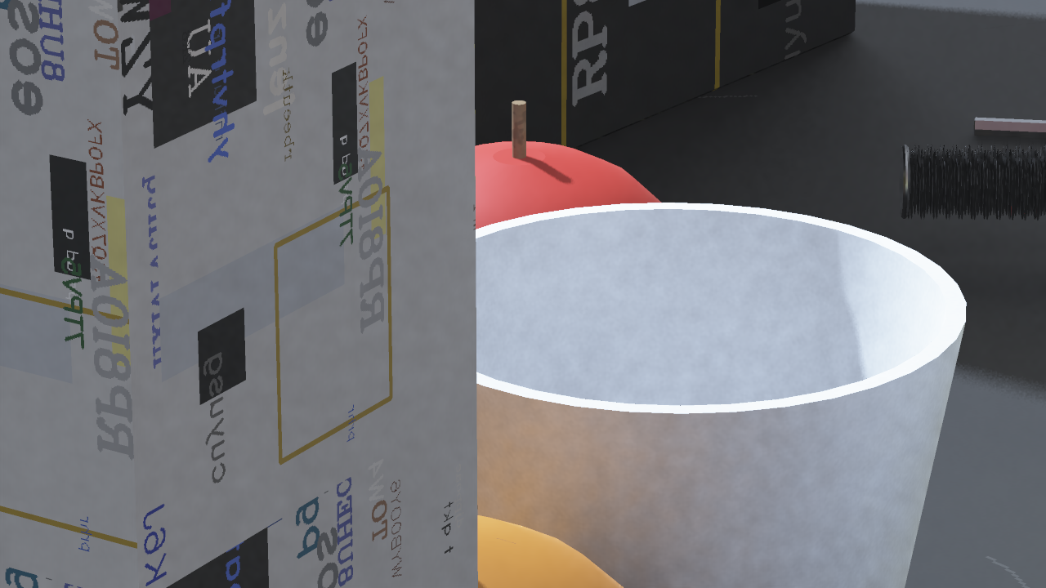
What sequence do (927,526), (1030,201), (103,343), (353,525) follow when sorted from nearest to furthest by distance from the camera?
1. (103,343)
2. (353,525)
3. (927,526)
4. (1030,201)

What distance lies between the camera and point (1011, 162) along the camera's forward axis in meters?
0.895

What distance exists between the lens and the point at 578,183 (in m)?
0.771

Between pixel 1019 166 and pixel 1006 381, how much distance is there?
0.236 ft

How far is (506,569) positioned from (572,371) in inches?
4.59

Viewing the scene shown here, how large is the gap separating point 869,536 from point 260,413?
0.662ft

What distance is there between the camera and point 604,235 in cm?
70.6

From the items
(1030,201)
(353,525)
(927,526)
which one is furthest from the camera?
(1030,201)

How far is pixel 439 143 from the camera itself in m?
0.489

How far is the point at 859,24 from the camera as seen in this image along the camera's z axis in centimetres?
105.1

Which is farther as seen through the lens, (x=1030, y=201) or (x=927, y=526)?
(x=1030, y=201)

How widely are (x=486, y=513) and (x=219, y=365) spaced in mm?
194

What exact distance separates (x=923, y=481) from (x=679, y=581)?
0.149 feet

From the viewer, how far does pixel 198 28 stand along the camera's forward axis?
0.445 metres

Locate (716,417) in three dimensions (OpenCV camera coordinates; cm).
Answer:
(2.8, 1.8, 62.7)

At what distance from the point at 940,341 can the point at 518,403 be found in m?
0.066

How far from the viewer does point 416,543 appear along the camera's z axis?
0.501 meters

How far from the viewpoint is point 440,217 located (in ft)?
1.615

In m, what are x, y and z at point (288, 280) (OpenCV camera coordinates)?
(-0.025, -0.001, 0.468)

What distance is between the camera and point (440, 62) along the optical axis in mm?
486

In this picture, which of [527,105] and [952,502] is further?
[527,105]

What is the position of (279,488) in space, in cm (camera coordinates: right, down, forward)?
(-2.6, 2.1, 47.4)

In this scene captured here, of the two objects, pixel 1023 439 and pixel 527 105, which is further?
pixel 527 105
